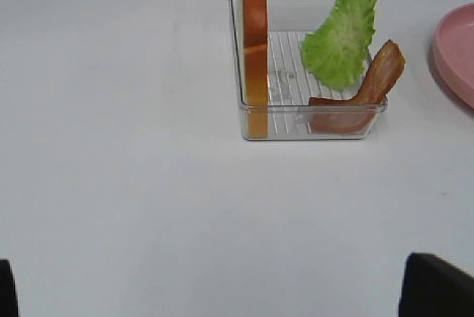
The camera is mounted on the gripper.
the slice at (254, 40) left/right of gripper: right
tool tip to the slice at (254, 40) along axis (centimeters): 31.4
